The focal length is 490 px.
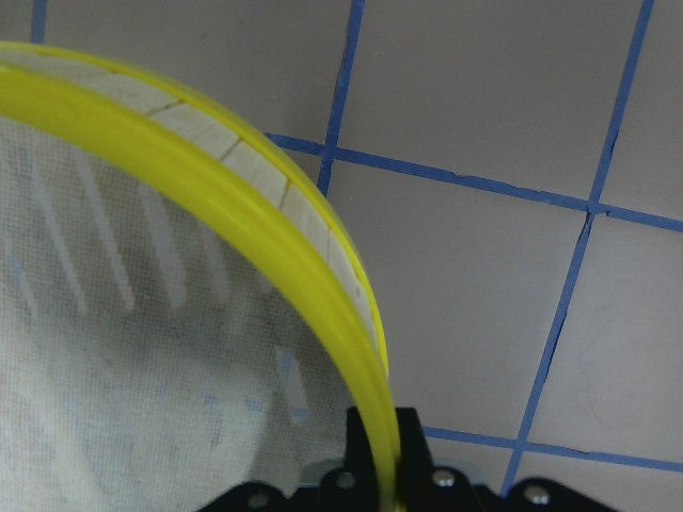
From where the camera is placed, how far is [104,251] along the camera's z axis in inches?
5.55

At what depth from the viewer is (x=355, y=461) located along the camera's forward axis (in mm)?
123

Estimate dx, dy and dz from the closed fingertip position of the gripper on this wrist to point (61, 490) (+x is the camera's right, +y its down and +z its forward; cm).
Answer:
(-11.2, 2.4, 1.3)

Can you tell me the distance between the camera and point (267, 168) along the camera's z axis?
0.128 metres

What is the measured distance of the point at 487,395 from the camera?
468mm

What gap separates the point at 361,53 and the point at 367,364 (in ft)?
1.111

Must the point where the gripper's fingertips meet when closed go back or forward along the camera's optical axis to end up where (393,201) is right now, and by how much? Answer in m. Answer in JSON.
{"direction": "forward", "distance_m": 0.264}

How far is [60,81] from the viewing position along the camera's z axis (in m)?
0.098

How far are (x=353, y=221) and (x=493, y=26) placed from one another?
0.643 ft

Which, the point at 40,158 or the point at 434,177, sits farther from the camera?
the point at 434,177

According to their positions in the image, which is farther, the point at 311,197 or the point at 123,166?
the point at 311,197

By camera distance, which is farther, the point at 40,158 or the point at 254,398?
the point at 254,398

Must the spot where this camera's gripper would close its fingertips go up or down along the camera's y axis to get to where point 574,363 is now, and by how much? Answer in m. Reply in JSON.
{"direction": "down", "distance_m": 0.045}

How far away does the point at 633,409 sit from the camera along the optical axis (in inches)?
19.01

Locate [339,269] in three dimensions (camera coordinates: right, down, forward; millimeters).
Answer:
(-2, 4, 125)

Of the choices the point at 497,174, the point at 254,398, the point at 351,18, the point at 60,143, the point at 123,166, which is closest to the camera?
the point at 123,166

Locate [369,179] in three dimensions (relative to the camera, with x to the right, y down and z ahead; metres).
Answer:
(0.019, -0.062, 0.419)

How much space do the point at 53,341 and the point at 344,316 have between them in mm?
102

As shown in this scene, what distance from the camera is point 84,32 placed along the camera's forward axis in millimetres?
381

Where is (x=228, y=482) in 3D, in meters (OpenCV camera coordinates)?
(-0.041, 0.080, 0.172)

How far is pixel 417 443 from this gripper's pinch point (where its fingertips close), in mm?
29

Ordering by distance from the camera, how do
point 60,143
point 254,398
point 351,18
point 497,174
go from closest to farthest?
point 60,143
point 254,398
point 351,18
point 497,174

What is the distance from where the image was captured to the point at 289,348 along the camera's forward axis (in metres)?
0.152

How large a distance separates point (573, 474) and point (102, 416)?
481 millimetres

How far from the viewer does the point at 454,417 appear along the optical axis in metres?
0.471

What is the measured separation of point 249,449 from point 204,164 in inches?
4.23

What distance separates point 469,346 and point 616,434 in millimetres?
184
